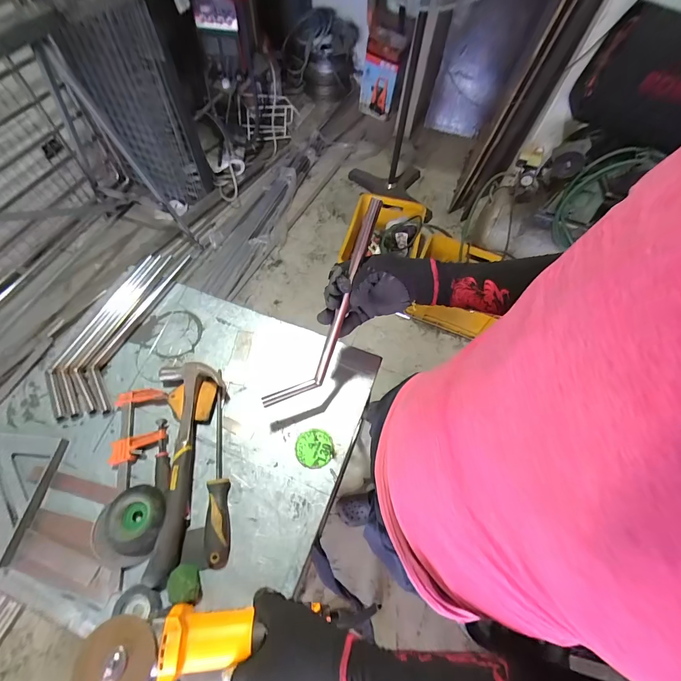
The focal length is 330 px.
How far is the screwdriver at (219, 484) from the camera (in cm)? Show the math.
Edges: (218, 391), (217, 570)
Physical size parallel to the image plane ≈ 29.4 cm
Apparent size = √((218 - 217)² + (570 - 391)²) = 179 px
Depth = focal length × physical size / apparent size = 330 × 29.4 / 179 = 54.2 cm
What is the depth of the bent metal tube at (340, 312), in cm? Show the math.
Edges: (381, 199), (267, 407)
Physical size parallel to the image plane ≈ 37.4 cm
Apparent size = √((381 - 267)² + (407 - 199)²) = 237 px
Depth = focal length × physical size / apparent size = 330 × 37.4 / 237 = 52.1 cm
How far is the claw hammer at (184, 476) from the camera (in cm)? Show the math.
Edges: (183, 364), (163, 587)
Physical size parallel to the image plane ≈ 35.9 cm
Apparent size = √((183 - 163)² + (587 - 364)²) = 224 px
Depth = focal length × physical size / apparent size = 330 × 35.9 / 224 = 52.9 cm
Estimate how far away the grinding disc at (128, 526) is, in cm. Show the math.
Edges: (129, 488), (129, 568)
Physical size parallel to the image plane ≈ 11.8 cm
Apparent size = 568 - 488 = 80 px
Depth = focal length × physical size / apparent size = 330 × 11.8 / 80 = 48.7 cm
